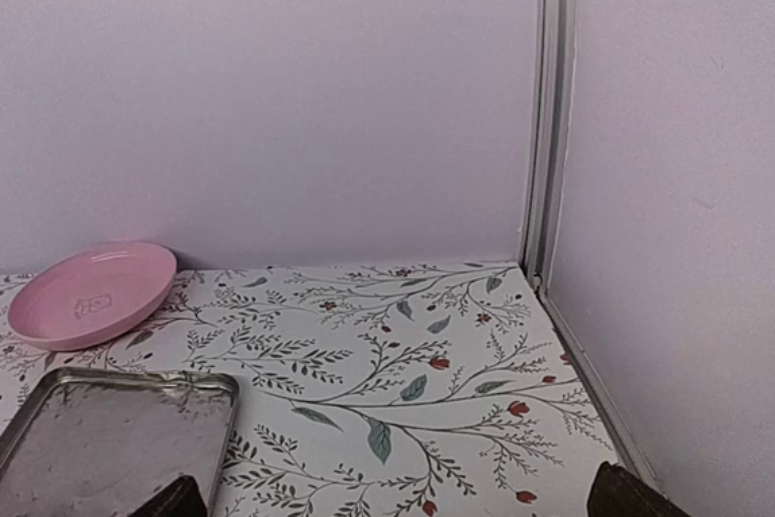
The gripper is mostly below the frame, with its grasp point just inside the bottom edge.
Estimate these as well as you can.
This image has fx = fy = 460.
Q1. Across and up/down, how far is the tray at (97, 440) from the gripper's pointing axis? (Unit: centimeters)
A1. left 21 / down 13

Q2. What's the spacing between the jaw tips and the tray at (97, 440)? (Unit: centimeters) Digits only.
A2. 28

